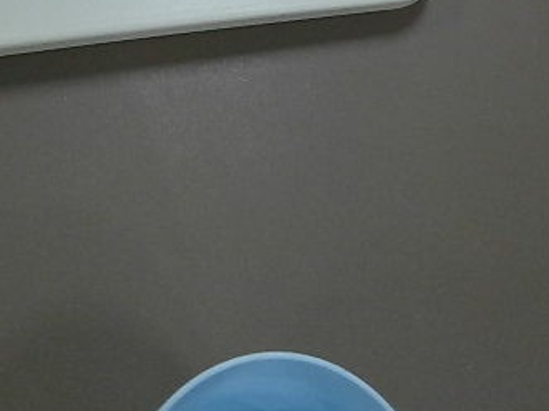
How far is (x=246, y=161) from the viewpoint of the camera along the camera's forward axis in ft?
1.005

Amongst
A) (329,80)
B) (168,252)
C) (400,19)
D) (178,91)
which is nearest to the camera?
(168,252)

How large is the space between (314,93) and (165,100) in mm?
64

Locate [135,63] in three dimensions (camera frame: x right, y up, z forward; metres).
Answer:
(-0.056, 0.058, 0.310)

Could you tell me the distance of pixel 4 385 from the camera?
0.832 ft

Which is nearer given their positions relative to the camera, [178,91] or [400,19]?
[178,91]

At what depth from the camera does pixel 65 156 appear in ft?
0.943

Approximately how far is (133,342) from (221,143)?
8.5cm

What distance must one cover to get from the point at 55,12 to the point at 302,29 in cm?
10.6

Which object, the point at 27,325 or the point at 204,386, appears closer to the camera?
the point at 204,386

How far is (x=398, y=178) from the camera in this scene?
1.058 feet

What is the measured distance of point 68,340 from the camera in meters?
0.264

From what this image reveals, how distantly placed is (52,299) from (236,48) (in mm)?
129

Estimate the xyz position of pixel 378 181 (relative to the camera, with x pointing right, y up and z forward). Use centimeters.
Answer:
(4.3, 1.0, 31.9)

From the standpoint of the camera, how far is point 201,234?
0.290m

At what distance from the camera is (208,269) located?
0.286 metres

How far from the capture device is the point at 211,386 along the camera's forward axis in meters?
0.200

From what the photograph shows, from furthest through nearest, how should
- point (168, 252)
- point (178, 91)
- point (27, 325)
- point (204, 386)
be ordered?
point (178, 91), point (168, 252), point (27, 325), point (204, 386)

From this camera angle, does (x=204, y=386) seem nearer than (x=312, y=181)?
Yes

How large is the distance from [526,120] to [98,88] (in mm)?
192

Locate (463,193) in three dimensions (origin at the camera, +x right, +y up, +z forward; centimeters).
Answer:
(8.0, 0.5, 32.8)

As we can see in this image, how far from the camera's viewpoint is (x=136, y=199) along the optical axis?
11.36 inches
